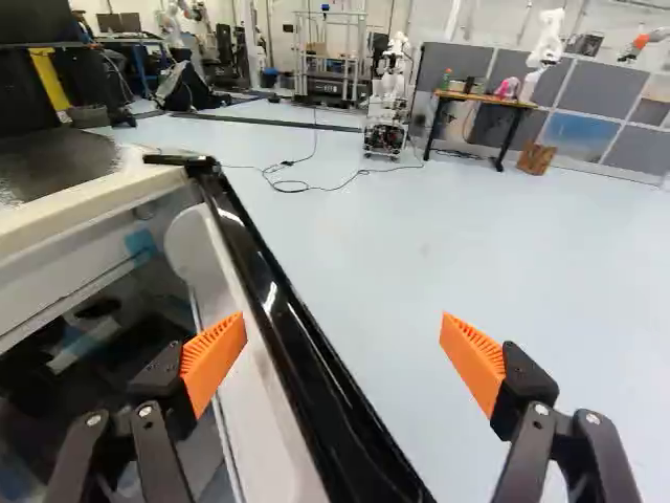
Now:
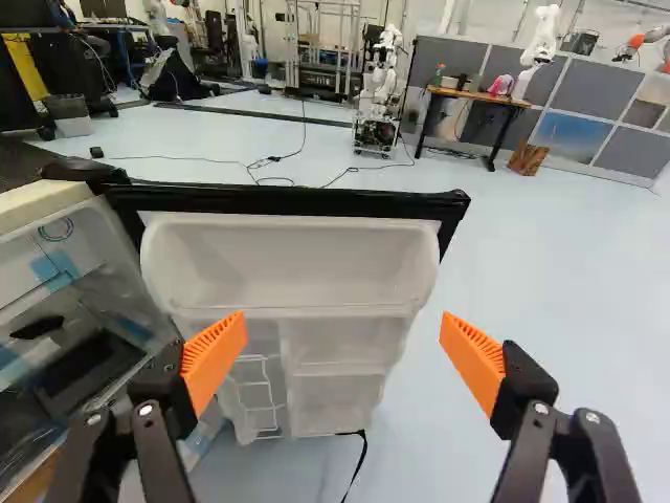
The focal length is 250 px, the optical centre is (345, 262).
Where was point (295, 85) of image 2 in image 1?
[304, 93]
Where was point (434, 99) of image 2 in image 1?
[442, 102]
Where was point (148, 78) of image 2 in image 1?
[164, 89]
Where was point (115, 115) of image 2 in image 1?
[133, 125]
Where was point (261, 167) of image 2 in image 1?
[275, 171]
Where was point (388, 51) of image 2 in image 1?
[398, 58]
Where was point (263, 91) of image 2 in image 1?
[272, 100]
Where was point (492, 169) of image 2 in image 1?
[500, 169]
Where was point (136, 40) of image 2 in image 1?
[150, 53]
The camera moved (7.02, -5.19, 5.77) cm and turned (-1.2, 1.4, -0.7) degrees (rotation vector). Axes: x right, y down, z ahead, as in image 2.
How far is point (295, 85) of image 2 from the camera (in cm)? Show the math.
In image 1: (304, 93)
Lens distortion: small
Corrected for the turn = (304, 93) rotated by (1.2, -1.4, 0.7) degrees = (299, 84)
Shift in x = 299 - 295 = 4 px, too small to triangulate
Depth by eye ≈ 541.3 cm
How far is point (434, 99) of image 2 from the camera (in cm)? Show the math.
In image 1: (442, 102)
Lens distortion: small
Corrected for the turn = (442, 102) rotated by (1.2, -1.4, 0.7) degrees = (438, 97)
Shift in x = 438 - 434 = 4 px, too small to triangulate
Depth by eye ≈ 315.4 cm
